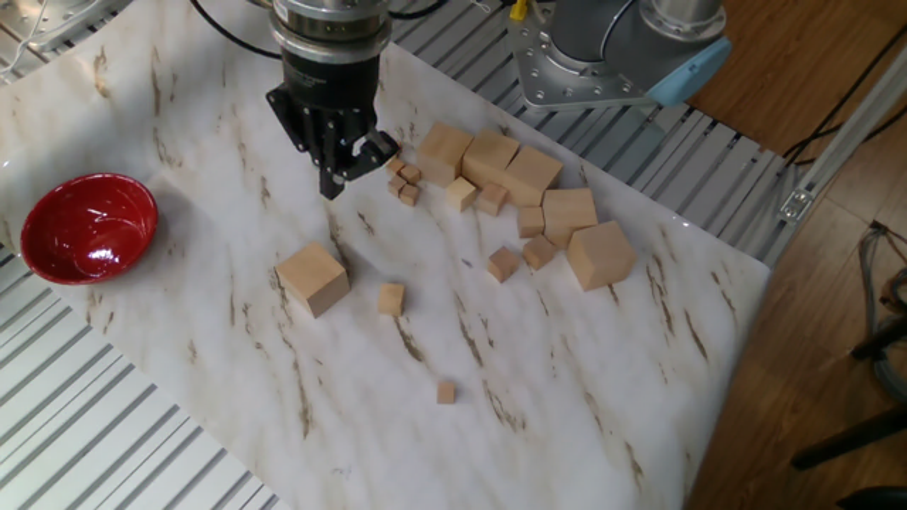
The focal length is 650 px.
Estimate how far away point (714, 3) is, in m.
0.789
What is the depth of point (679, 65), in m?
0.853
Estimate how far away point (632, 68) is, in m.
0.902
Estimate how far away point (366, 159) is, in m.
0.545
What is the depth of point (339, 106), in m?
0.504
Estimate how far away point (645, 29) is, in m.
0.850
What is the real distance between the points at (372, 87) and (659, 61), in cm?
50.1
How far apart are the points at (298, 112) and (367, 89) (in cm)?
10.0
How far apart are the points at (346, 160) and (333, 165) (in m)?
0.013
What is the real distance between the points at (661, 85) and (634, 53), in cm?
5.8
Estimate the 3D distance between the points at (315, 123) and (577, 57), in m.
0.565
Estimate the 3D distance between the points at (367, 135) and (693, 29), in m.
0.501
